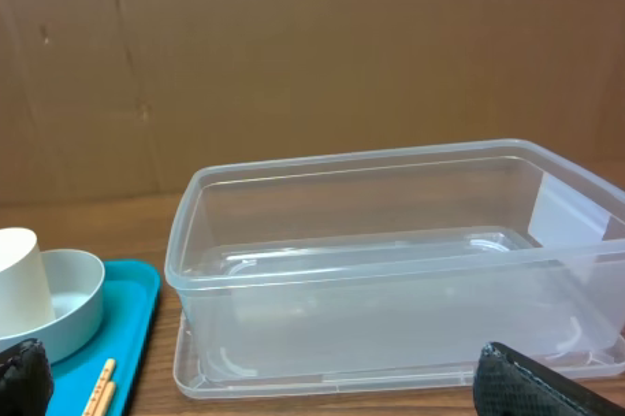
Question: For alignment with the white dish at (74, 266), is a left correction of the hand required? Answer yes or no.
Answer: yes

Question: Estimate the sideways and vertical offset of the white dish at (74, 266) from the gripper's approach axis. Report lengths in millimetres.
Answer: left by 177 / down by 157

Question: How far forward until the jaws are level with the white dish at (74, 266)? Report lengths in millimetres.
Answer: 282

